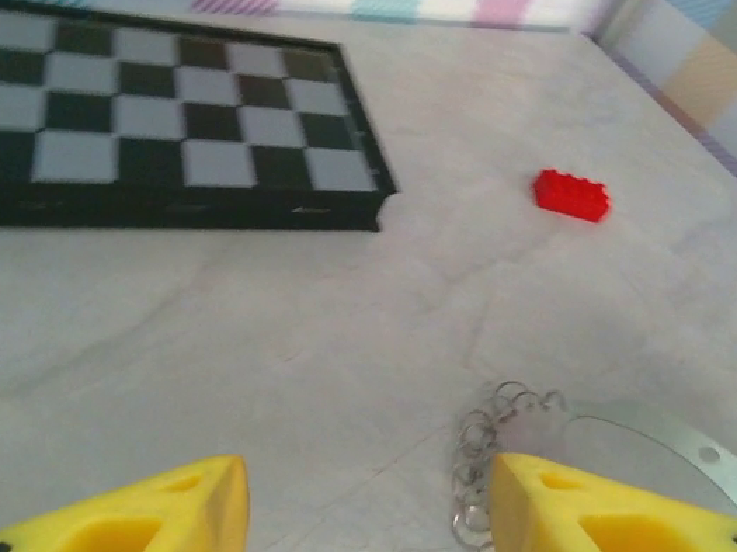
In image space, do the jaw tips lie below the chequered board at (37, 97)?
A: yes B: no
A
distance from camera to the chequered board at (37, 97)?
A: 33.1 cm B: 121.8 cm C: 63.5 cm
A
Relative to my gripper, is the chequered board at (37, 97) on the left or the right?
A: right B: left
B
